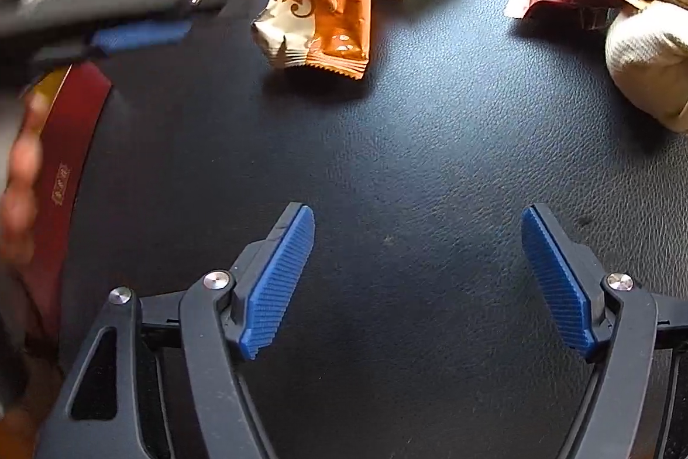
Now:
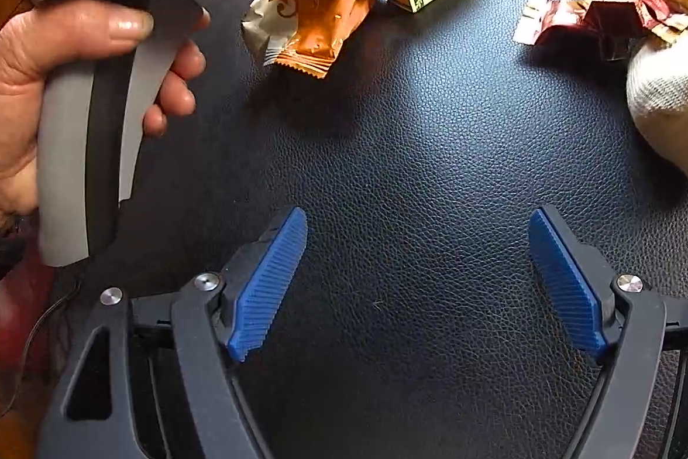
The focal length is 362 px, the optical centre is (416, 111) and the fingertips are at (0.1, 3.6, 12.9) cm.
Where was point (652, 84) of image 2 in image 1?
[624, 41]
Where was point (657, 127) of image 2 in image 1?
[631, 78]
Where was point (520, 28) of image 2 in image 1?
[510, 5]
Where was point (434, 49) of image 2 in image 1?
[425, 27]
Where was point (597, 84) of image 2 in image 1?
[580, 50]
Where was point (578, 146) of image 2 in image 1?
[564, 102]
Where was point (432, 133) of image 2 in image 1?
[428, 100]
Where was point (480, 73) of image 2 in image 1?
[474, 44]
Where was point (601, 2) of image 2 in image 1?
out of view
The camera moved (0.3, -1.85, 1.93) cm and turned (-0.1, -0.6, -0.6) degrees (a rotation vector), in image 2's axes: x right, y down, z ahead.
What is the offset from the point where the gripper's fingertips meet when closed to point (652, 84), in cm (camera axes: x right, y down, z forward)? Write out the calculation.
Match in image 1: (624, 41)
Lens distortion: too large to triangulate
Estimated depth ≈ 11.4 cm
Right of the camera ≈ 8.8 cm
Down from the camera ≈ -1.0 cm
Offset = (right, down, depth) − fingertips = (8.8, -1.0, 11.4) − (0.1, 3.6, 12.9) = (8.7, -4.6, -1.5) cm
Would the fingertips close on that exact spot? no
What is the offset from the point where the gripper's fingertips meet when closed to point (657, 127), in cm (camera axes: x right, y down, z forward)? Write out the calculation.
Match in image 1: (631, 78)
Lens distortion: too large to triangulate
Estimated depth ≈ 11.4 cm
Right of the camera ≈ 9.1 cm
Down from the camera ≈ 0.6 cm
Offset = (right, down, depth) − fingertips = (9.1, 0.6, 11.4) − (0.1, 3.6, 12.9) = (9.0, -3.0, -1.5) cm
Would the fingertips close on that exact spot? no
